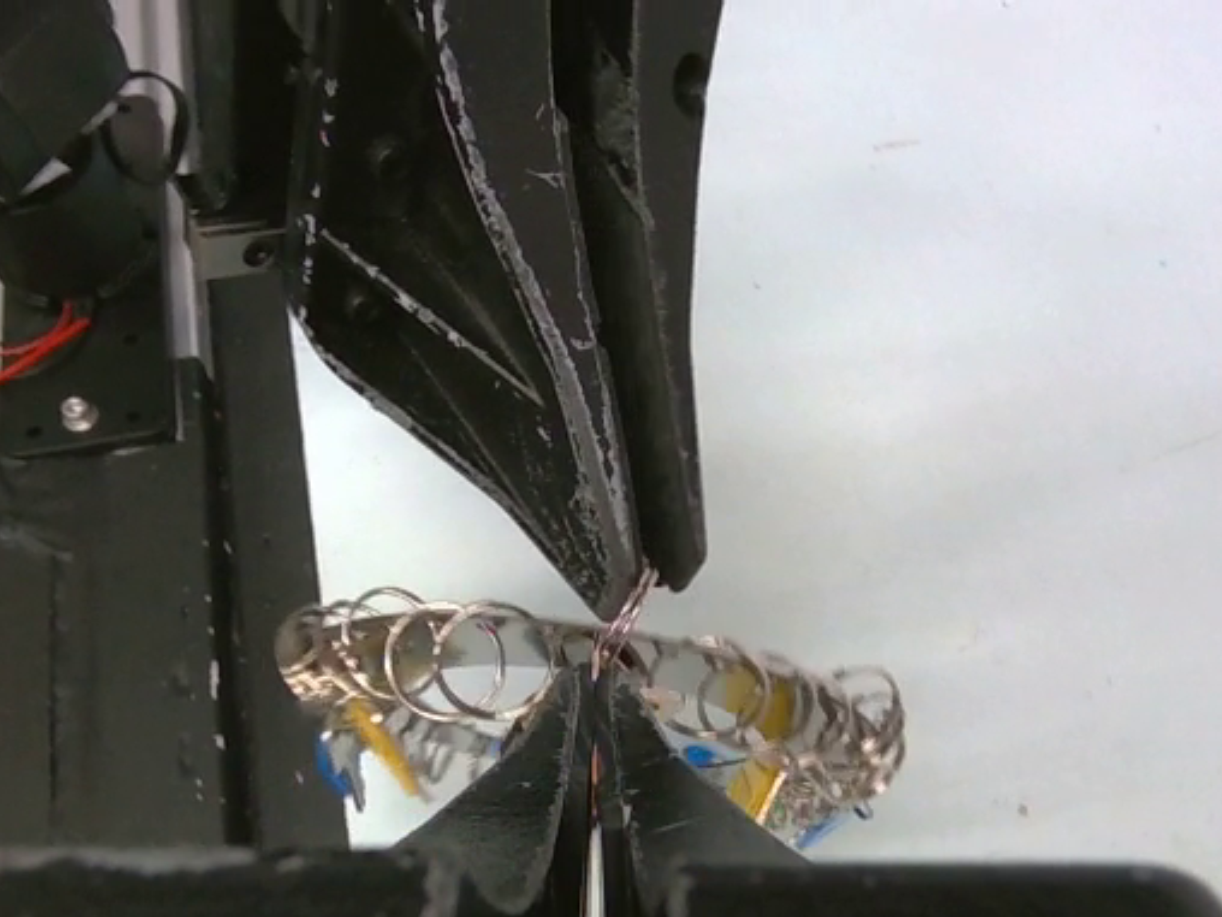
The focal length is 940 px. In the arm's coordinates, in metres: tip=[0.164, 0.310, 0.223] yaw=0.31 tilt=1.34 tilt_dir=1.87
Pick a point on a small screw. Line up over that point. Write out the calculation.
Small screw: pixel (80, 415)
Going straight down, the gripper lands at: (574, 885)
Gap right in the image ~ -0.211 m
Gap up in the image ~ 0.185 m
Image right, in the arm's axes = (cos(yaw), sin(yaw)) = (cos(0.31), sin(0.31)) = (0.952, 0.305)
Image up, in the arm's axes = (-sin(yaw), cos(yaw)) = (-0.305, 0.952)
Move = gap right * image right + gap up * image up = -0.211 * (0.952, 0.305) + 0.185 * (-0.305, 0.952) = (-0.257, 0.112) m
Goal = tip + move = (0.164, 0.310) + (-0.257, 0.112) = (-0.093, 0.422) m
Length of the move = sqrt((-0.257)**2 + 0.112**2) = 0.280 m
Lined up to begin with (within 0.02 m)? 0.280 >= 0.02, so no
